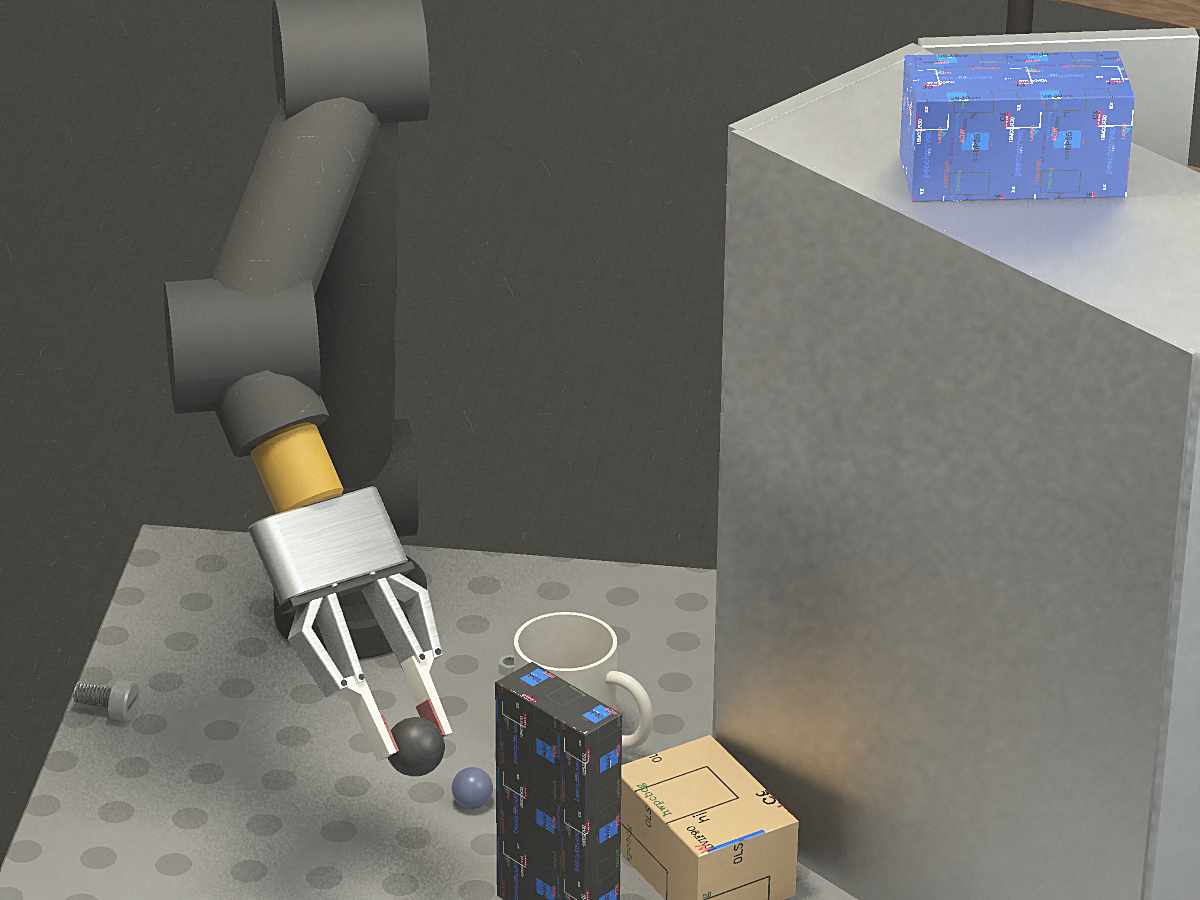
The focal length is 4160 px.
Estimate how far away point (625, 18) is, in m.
5.819
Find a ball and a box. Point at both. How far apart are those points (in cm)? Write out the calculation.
Ball: pixel (417, 747), depth ≈ 276.7 cm
Box: pixel (706, 827), depth ≈ 288.6 cm
Offset in the image plane ≈ 20.6 cm
Depth offset = 288.6 − 276.7 = 11.9 cm
Total distance = √(offset in the image plane² + depth offset²) = √(20.6² + 11.9²) = 23.8 cm
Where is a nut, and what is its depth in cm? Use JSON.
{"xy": [506, 665], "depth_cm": 315.1}
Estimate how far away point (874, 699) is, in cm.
283.0
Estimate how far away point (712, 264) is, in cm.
523.1
